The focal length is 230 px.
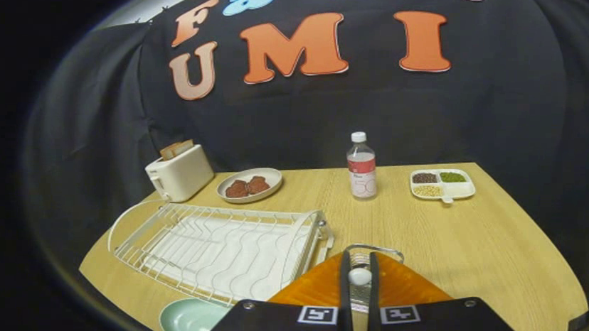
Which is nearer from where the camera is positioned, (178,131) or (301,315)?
(301,315)

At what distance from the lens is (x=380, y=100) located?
634 mm

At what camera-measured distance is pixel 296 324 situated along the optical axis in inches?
2.51

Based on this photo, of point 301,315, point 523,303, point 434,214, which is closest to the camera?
point 301,315

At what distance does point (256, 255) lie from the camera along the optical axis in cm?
39.9

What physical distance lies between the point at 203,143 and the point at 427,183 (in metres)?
0.839

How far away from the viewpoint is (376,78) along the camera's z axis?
609 mm

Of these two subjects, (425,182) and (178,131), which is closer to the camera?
(425,182)

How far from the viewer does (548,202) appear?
503mm

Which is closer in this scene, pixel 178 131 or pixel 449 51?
pixel 449 51

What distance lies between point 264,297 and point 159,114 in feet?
3.343

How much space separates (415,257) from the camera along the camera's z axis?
31.4cm

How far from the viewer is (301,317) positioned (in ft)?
0.222

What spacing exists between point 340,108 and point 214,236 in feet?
1.760

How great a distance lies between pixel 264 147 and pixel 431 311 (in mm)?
802

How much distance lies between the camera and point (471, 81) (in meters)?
0.508

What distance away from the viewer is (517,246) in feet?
0.785

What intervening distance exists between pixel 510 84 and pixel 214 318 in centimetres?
99.6

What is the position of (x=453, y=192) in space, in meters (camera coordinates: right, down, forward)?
(0.348, 0.069, 0.426)

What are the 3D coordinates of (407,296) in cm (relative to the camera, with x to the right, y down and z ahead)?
(4.5, 6.5, 7.6)

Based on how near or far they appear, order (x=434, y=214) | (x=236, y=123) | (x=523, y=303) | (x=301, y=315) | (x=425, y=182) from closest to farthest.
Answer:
(x=301, y=315) → (x=523, y=303) → (x=434, y=214) → (x=425, y=182) → (x=236, y=123)

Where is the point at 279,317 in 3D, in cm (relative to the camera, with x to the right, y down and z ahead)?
(-1.0, 6.3, 6.8)

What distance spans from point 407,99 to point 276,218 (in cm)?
52.2
